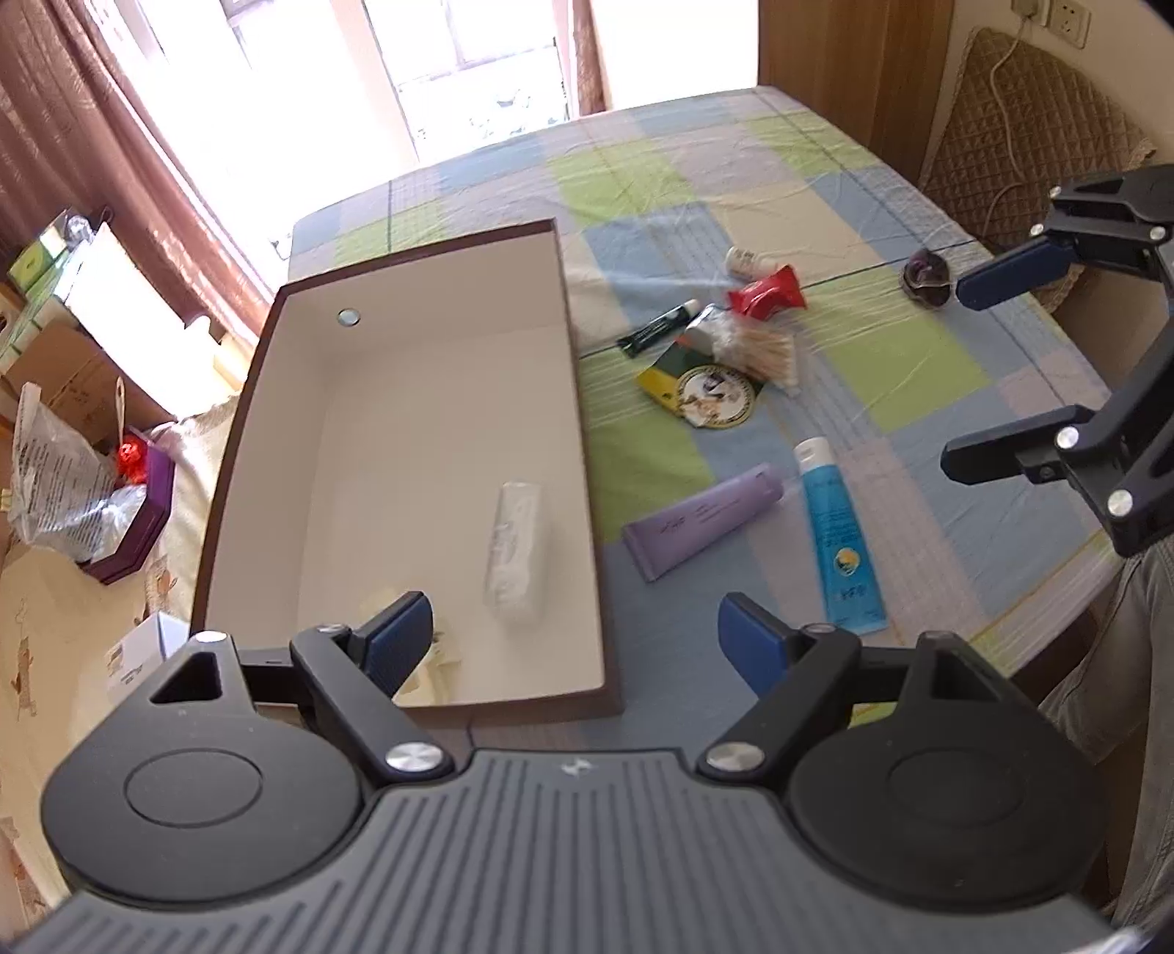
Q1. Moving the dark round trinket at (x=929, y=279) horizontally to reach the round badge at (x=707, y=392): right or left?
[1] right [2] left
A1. 2

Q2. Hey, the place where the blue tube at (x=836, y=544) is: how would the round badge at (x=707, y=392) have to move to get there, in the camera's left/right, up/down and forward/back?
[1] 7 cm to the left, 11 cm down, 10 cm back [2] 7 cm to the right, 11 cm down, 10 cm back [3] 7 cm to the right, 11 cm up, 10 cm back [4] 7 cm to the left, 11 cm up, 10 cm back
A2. 2

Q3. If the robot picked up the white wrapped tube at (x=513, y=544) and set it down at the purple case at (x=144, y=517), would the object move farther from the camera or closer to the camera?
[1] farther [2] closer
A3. 1

